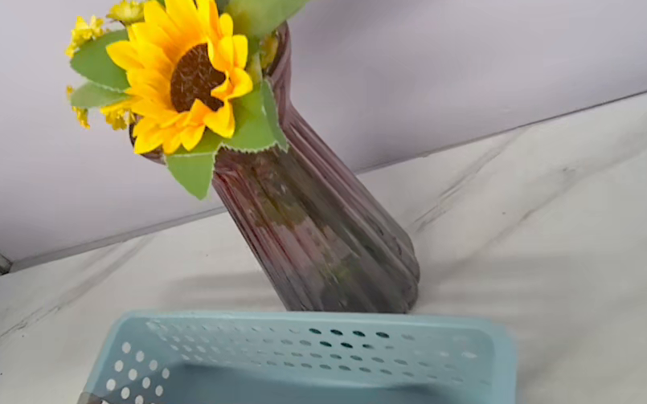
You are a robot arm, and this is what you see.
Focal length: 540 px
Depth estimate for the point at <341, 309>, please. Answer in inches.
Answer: 14.0 in
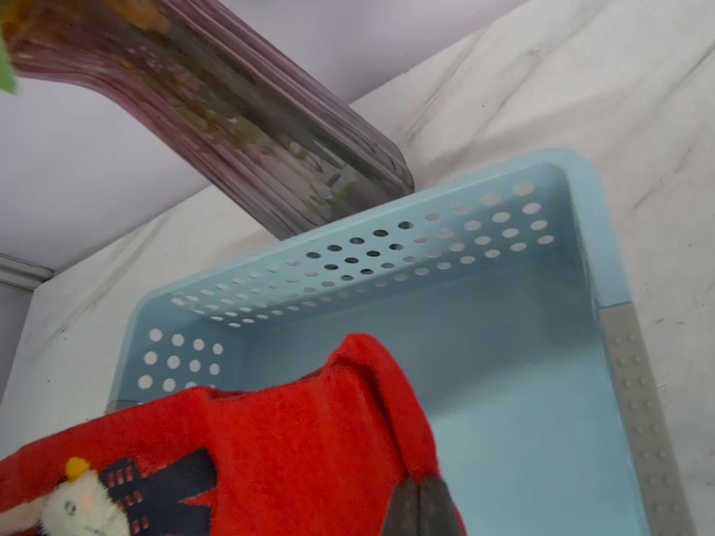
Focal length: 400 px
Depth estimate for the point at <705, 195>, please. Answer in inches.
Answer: 7.4 in
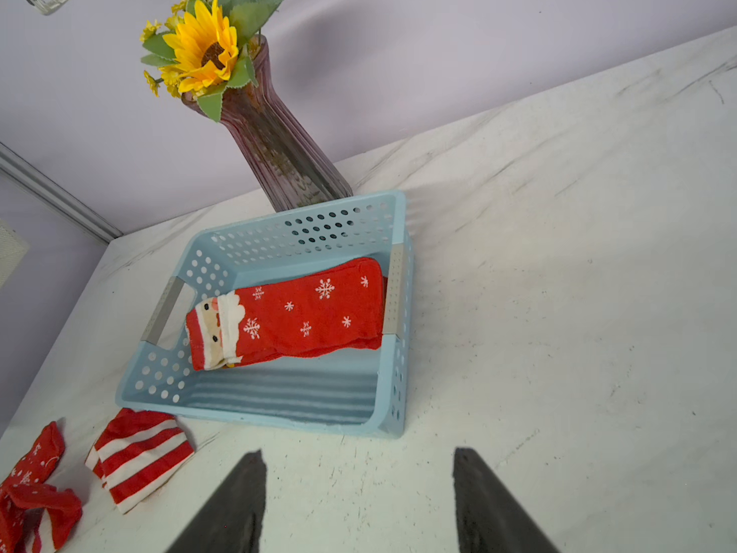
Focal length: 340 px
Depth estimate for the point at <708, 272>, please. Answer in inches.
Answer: 10.8 in
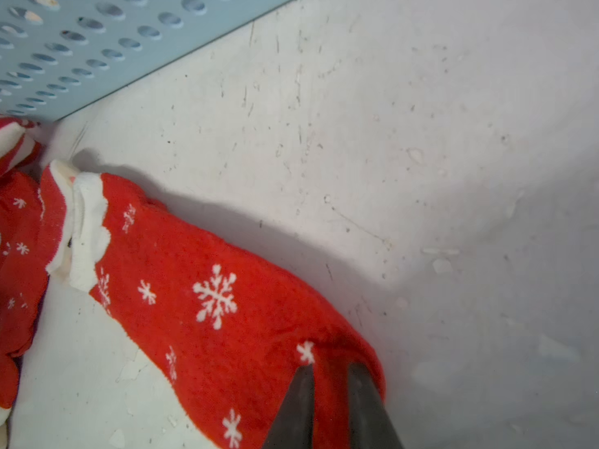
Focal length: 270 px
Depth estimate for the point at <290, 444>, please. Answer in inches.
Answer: 2.5 in
